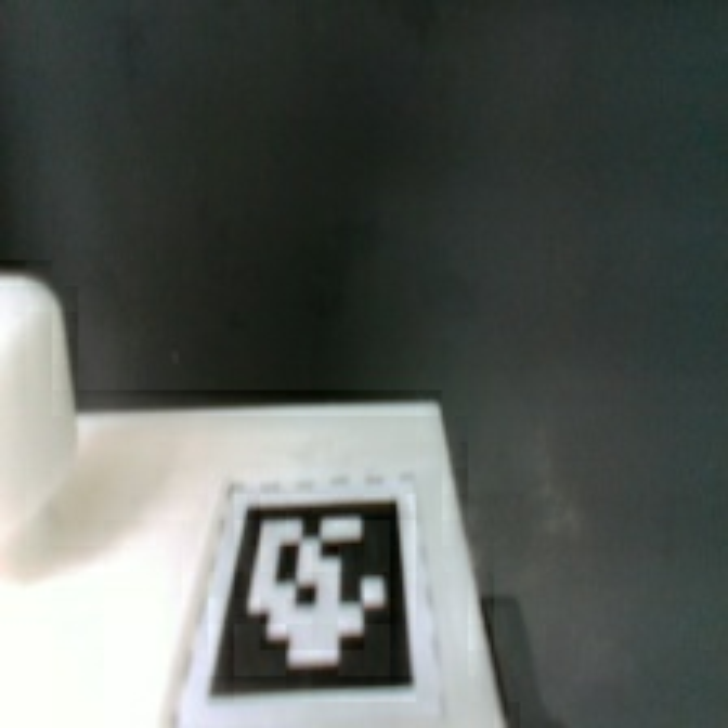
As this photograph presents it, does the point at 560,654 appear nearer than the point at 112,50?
No

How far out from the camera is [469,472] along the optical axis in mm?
140

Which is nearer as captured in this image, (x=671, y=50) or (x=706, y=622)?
(x=671, y=50)

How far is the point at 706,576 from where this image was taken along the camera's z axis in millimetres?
146

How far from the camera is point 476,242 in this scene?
0.416ft

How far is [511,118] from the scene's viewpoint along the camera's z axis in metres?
0.121

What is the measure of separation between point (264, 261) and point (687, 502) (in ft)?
0.391

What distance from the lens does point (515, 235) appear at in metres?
0.126

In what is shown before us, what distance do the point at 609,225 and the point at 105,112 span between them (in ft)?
0.399

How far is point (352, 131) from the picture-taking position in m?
0.122

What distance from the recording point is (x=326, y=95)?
12.0 cm

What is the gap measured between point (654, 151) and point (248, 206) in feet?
0.319

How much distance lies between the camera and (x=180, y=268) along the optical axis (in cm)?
12.9

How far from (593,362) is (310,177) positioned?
7.7cm

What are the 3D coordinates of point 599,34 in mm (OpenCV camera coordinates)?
(52, -41, 117)

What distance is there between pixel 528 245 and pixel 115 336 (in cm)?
10.6

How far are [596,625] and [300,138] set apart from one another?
113 millimetres

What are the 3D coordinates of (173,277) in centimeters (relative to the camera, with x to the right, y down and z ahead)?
(-4.9, -1.1, 13.0)

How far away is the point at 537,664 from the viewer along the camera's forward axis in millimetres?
152

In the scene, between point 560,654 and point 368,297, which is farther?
point 560,654

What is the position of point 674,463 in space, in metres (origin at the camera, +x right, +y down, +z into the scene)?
(0.082, 0.016, 0.138)
